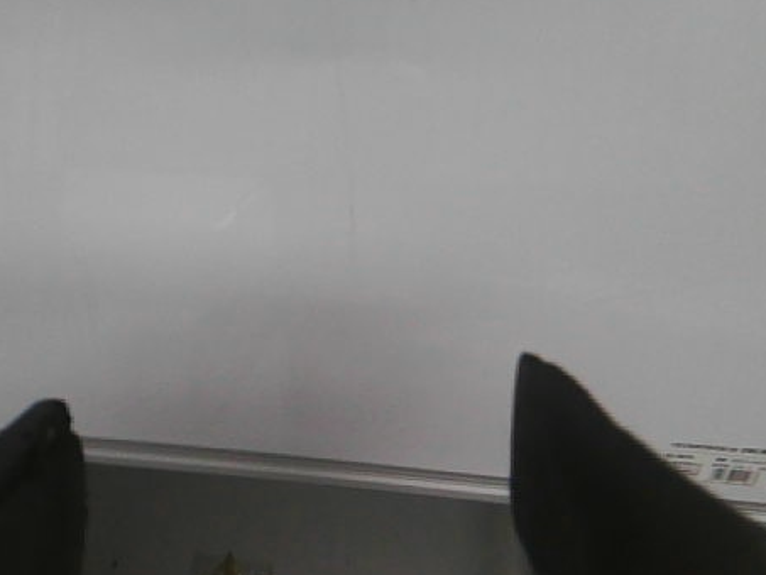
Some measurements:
In the approach direction, what's the distance between the fingertips and the small label at (731, 467)?
22.9 centimetres

Is the small label at (731, 467) located at the right of the gripper, in this picture?
yes

The small label at (731, 467): how far above or below the gripper axis, as the wrist camera sees it?
down: 17.1 centimetres

